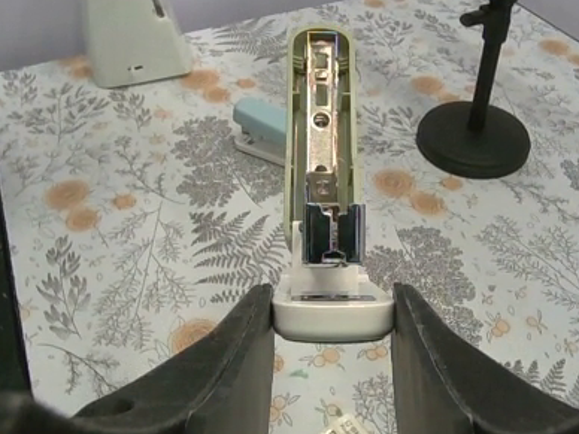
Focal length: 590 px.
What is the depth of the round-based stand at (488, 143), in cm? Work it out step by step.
Physical span ≈ 11.0 cm
Opposite edges: (419, 132), (529, 150)
Span in the image = √((529 − 419)² + (150 − 132)²) = 111 px
Depth = focal length × physical span / span in the image = 590 × 11.0 / 111 = 58.5 cm
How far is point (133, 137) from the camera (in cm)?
59.9
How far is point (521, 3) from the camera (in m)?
0.881
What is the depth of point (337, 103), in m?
0.148
